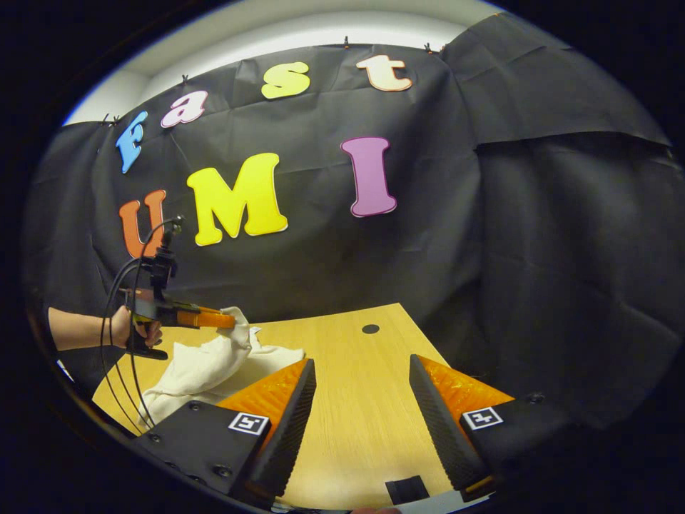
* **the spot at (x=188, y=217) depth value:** 69.1 centimetres
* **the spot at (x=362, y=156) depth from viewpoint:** 70.4 centimetres
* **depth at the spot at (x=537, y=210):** 47.5 centimetres
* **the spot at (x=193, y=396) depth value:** 35.7 centimetres
